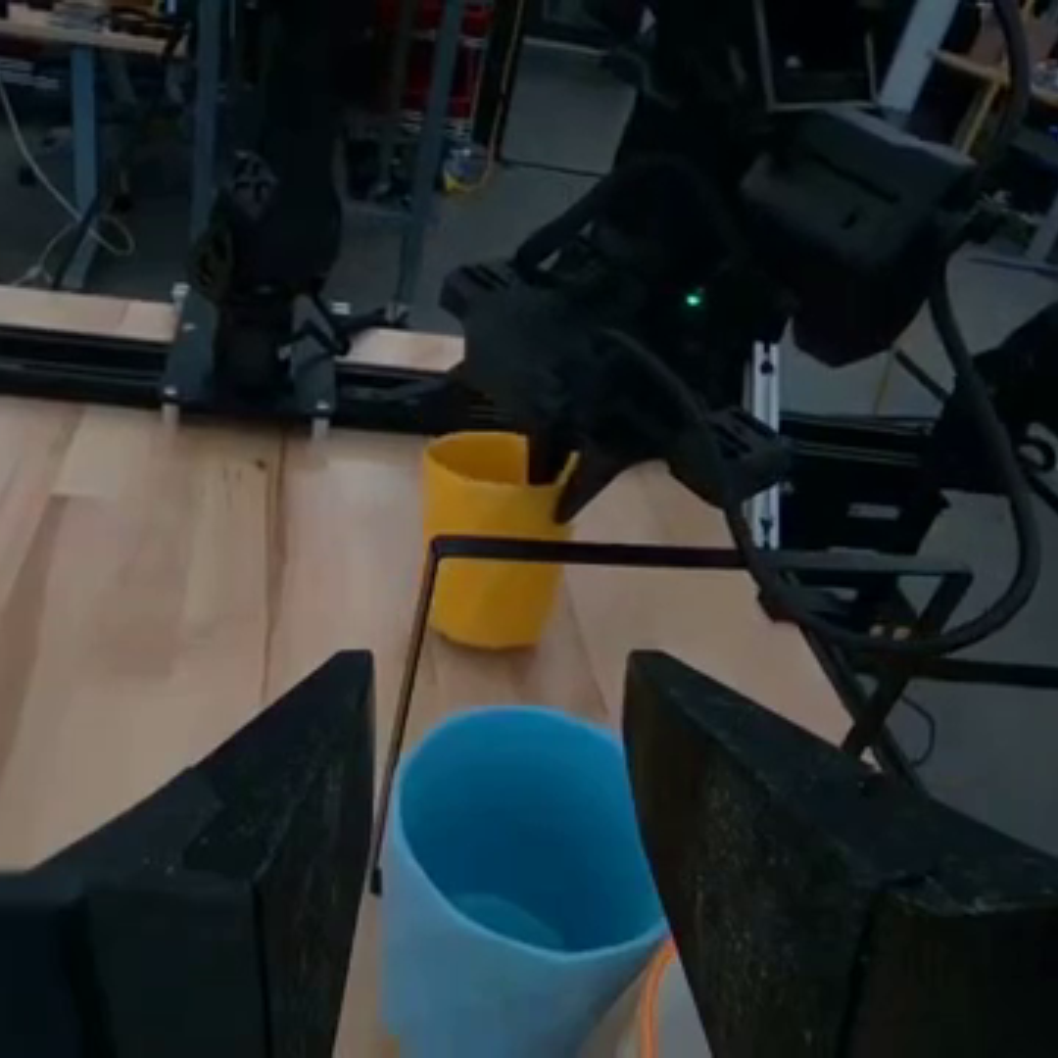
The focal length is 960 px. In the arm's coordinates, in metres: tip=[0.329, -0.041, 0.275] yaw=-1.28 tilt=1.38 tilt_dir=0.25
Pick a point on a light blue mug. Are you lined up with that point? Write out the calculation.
Light blue mug: at (551, 865)
Going straight down, the gripper lands: below the picture
Offset right in the picture ≈ 0.065 m
Offset up in the picture ≈ 0.148 m
Picture right, in the arm's axes = (cos(yaw), sin(yaw)) = (cos(-1.28), sin(-1.28)) = (0.287, -0.958)
Picture up, in the arm's axes = (-sin(yaw), cos(yaw)) = (0.958, 0.287)
Move = offset right × picture right + offset up × picture up = 0.065 × (0.287, -0.958) + 0.148 × (0.958, 0.287) = (0.160, -0.020) m
New position = tip + move = (0.329, -0.041) + (0.160, -0.020) = (0.489, -0.061) m
Length of the move = √(0.160² + (-0.020)²) = 0.161 m
Lined up (within 0.02 m)? 0.161 ≥ 0.02, so no
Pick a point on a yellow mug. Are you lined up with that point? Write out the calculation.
Yellow mug: at (492, 606)
Going straight down, the gripper lands: below the picture
Offset right in the picture ≈ 0.059 m
Offset up in the picture ≈ 0.341 m
Picture right, in the arm's axes = (cos(yaw), sin(yaw)) = (cos(-1.28), sin(-1.28)) = (0.287, -0.958)
Picture up, in the arm's axes = (-sin(yaw), cos(yaw)) = (0.958, 0.287)
Move = offset right × picture right + offset up × picture up = 0.059 × (0.287, -0.958) + 0.341 × (0.958, 0.287) = (0.344, 0.041) m
New position = tip + move = (0.329, -0.041) + (0.344, 0.041) = (0.673, 0.000) m
Length of the move = √(0.344² + 0.041²) = 0.346 m
Lined up (within 0.02 m)? 0.346 ≥ 0.02, so no
